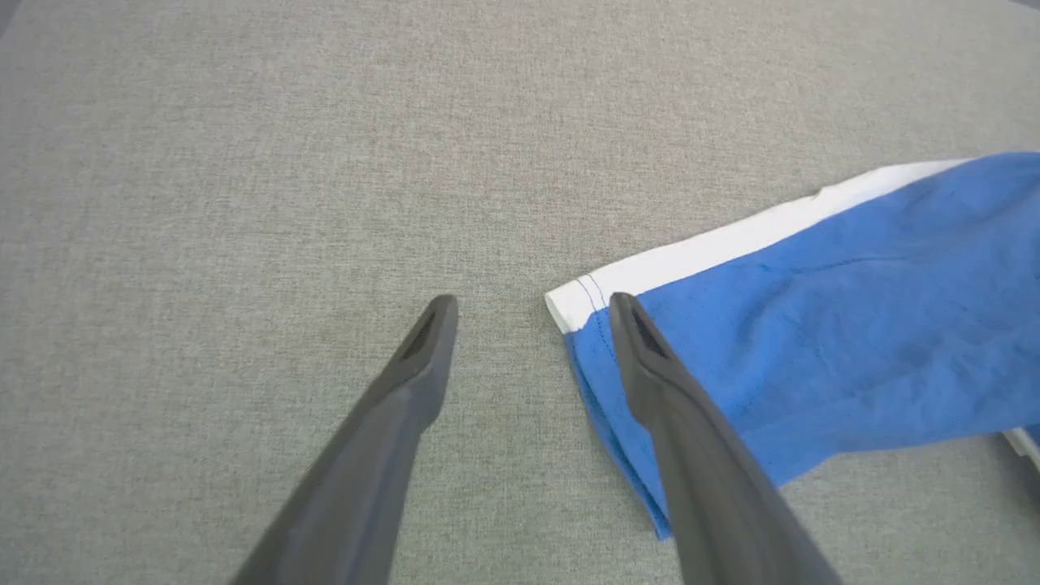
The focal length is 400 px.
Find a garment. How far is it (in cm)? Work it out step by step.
Position in the image: (842, 309)
Edges: (786, 204), (861, 450)
Size in the image = sqrt((861 - 786)^2 + (450 - 204)^2) = 257 px
Physical size: about 10.5 cm
Distance from the camera = focal length * physical size / size in the image = 400 * 10.5 / 257 = 16.3 cm
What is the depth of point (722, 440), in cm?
6.6
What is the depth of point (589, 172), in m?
0.179
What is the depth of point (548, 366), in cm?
15.5
